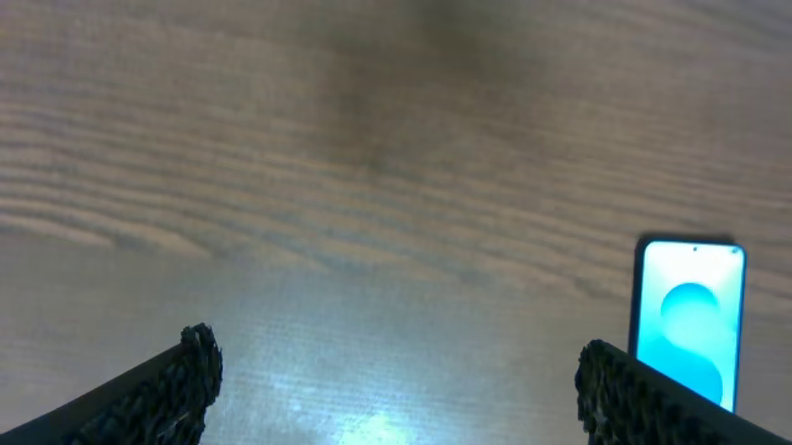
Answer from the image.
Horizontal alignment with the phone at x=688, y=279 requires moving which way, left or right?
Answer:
Right.
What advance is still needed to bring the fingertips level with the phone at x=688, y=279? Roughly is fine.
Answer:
Approx. 0.16 metres.
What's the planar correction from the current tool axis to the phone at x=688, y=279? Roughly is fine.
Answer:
Right: 0.20 metres and down: 0.08 metres.
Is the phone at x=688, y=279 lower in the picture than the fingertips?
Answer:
No.
